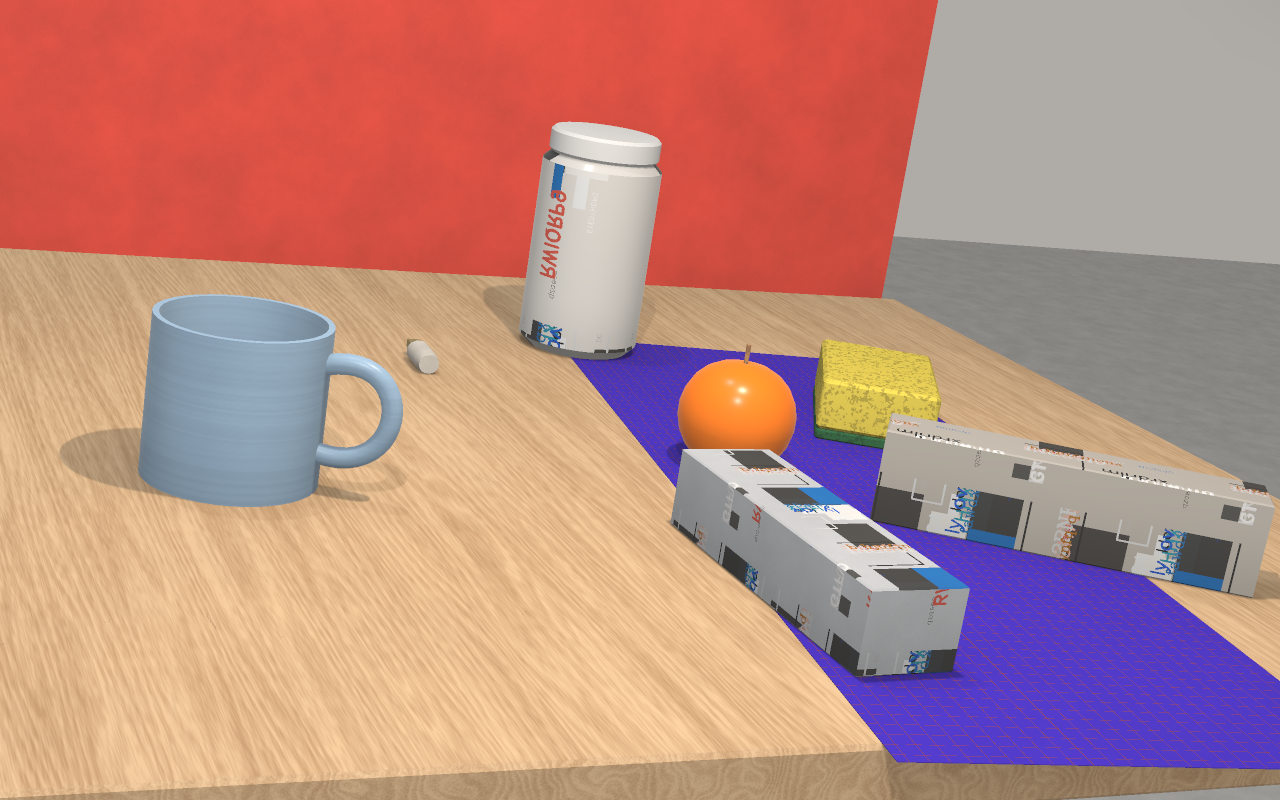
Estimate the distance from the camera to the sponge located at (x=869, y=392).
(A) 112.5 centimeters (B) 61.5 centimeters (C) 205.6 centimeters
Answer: (A)
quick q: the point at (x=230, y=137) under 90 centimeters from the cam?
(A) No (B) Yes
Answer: (A)
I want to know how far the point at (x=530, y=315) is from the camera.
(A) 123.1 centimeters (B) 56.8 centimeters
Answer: (A)
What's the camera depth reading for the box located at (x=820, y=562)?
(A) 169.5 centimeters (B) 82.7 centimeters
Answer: (B)
